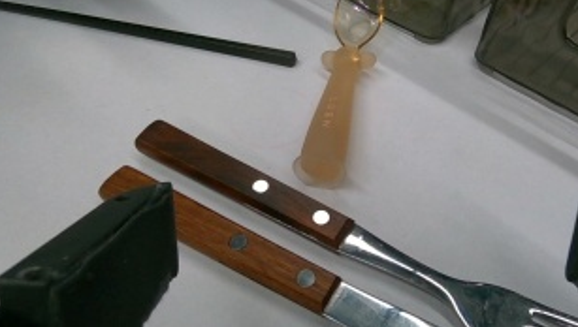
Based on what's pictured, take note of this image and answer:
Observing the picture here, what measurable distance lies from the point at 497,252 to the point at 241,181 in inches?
3.83

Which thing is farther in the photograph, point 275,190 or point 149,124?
point 149,124

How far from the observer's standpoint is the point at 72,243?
0.063 m

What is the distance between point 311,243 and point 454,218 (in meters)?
0.055

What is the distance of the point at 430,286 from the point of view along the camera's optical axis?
0.132m

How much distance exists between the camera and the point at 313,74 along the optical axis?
0.208m

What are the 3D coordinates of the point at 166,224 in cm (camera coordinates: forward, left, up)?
(8.0, 2.3, -1.2)

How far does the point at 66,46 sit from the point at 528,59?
242mm

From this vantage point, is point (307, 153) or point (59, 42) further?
point (59, 42)

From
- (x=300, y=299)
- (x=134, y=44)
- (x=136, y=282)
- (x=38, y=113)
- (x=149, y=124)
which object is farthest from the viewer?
(x=134, y=44)

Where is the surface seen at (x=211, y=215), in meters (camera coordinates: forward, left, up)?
(0.149, 0.027, -0.018)

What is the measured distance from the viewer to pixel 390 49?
0.216 metres

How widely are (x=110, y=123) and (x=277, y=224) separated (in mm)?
98

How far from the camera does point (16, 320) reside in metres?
0.055

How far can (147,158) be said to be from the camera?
0.595ft

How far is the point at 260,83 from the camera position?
20.7cm

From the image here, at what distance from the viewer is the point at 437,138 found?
0.176 metres
